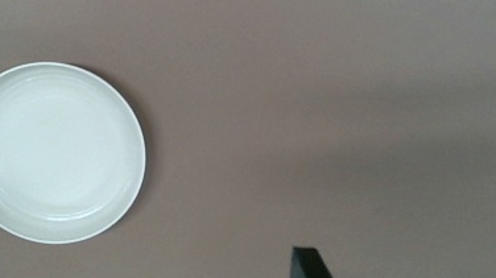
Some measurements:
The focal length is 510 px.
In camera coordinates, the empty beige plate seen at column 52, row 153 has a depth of 55.2 centimeters.
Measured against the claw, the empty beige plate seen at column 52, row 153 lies left.
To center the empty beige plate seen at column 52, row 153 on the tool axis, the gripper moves 12.3 centimeters left and 7.2 centimeters down.
